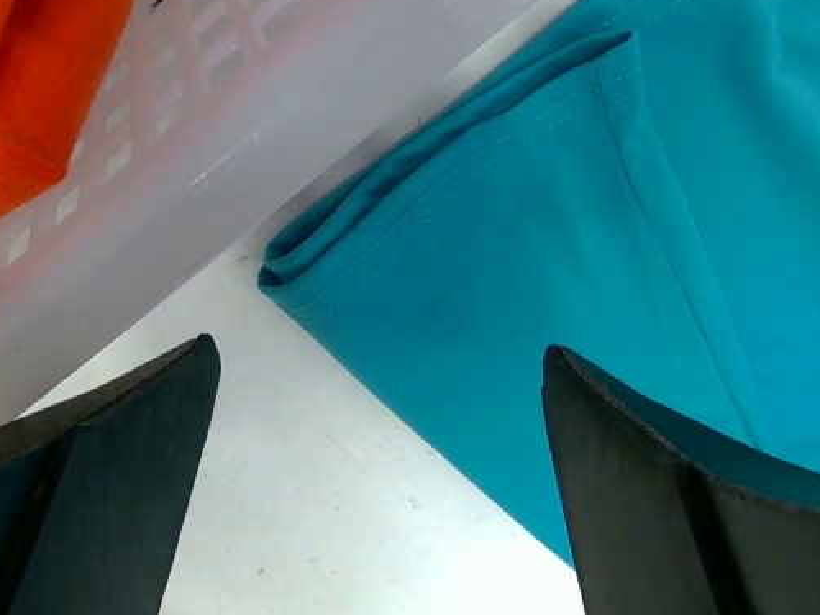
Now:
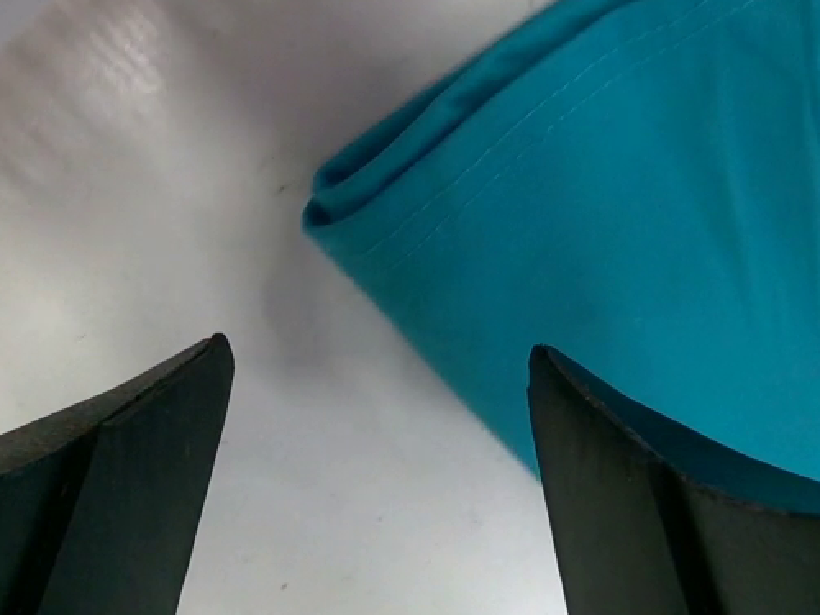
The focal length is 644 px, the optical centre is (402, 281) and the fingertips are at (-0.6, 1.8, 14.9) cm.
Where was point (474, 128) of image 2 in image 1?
[382, 211]
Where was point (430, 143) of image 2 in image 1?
[351, 223]
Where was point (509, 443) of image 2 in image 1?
[435, 442]
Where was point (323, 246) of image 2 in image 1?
[275, 301]
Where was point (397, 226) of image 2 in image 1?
[329, 284]
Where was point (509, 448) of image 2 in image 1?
[436, 446]
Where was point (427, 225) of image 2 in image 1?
[352, 281]
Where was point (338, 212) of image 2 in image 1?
[285, 276]
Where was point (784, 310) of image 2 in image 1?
[632, 325]
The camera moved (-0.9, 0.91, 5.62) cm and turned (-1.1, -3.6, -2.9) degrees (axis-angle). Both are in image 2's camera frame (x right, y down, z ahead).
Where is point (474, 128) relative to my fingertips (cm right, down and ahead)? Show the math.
Same point in image 1: (382, 211)
Lens distortion: small
Without the rotation = (382, 211) rotated by (1.1, 3.6, 2.9) degrees = (426, 199)
Disparity in y = 199 - 128 = 71 px
Pixels from centre = 199 - 281 = -82 px
Depth = (focal length × move down - pixels from centre × move ahead) / disparity = (644 × 0.91 - (-82) × 5.62) / 71 = (586.04 - (-460.84)) / 71 = 1046.88 / 71 = 14.7 cm
Right of the camera = (x - centre x) × depth / focal length = (474 - 402) × 14.7 / 644 = 1.6 cm
Down from the camera = (y - centre y) × depth / focal length = (128 - 281) × 14.7 / 644 = -3.5 cm
From the fingertips = (right, down, depth) - fingertips = (1.6, -3.5, 14.7) - (-0.6, 1.8, 14.9) = (2.2, -5.3, -0.2) cm
Would the fingertips close on that exact spot? no
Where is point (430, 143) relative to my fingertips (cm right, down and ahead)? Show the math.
Same point in image 1: (351, 223)
Lens distortion: small
Without the rotation = (351, 223) rotated by (1.1, 3.6, 2.9) degrees = (395, 209)
Disparity in y = 209 - 143 = 66 px
Pixels from centre = 209 - 281 = -72 px
Depth = (focal length × move down - pixels from centre × move ahead) / disparity = (644 × 0.91 - (-72) × 5.62) / 66 = (586.04 - (-404.64)) / 66 = 990.68 / 66 = 15.0 cm
Right of the camera = (x - centre x) × depth / focal length = (430 - 402) × 15.0 / 644 = 0.7 cm
Down from the camera = (y - centre y) × depth / focal length = (143 - 281) × 15.0 / 644 = -3.2 cm
From the fingertips = (right, down, depth) - fingertips = (0.7, -3.2, 15.0) - (-0.6, 1.8, 14.9) = (1.3, -5.0, 0.1) cm
Would the fingertips close on that exact spot? no
